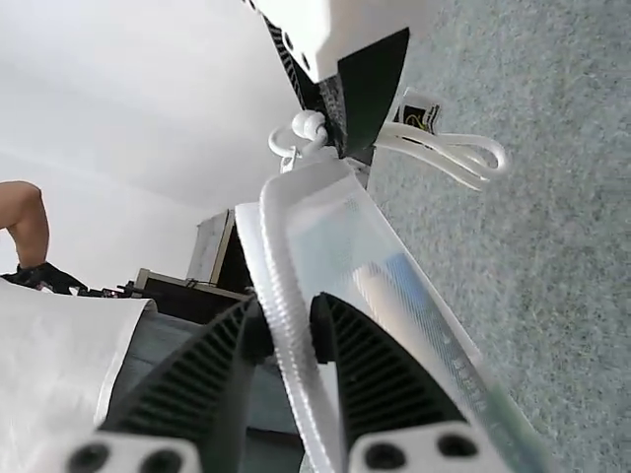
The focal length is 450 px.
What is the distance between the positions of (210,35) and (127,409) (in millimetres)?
1393

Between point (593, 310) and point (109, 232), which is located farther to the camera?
point (109, 232)

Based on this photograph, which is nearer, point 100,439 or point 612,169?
point 100,439

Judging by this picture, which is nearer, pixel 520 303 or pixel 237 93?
pixel 520 303

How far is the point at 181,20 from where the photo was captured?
128.2 cm

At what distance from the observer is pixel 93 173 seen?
1597 millimetres

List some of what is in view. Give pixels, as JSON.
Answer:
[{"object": "cord", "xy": [300, 132]}]

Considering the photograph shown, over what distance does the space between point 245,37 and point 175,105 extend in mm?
326

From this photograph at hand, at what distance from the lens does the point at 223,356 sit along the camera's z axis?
100 millimetres

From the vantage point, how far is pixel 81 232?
5.676ft

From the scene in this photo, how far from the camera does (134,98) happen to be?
1.44m

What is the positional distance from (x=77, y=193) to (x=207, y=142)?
0.53 metres

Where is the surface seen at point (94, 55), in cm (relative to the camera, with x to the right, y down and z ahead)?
(-62.9, -52.6, 134.5)

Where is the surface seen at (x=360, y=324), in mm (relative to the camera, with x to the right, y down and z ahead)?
(14, 23, 110)

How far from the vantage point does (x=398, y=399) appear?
8.8 centimetres

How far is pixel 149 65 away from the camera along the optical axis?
4.498ft

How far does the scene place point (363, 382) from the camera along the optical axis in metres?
0.09

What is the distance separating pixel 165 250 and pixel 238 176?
0.45 metres
